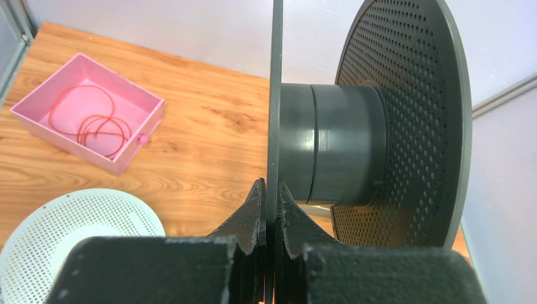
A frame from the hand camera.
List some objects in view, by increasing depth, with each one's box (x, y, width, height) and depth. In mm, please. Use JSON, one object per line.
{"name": "white perforated round plate", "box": [0, 189, 165, 115], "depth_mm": 360}
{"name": "red string", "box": [48, 85, 83, 73], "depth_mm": 508}
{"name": "pink box", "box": [11, 54, 152, 121], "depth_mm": 516}

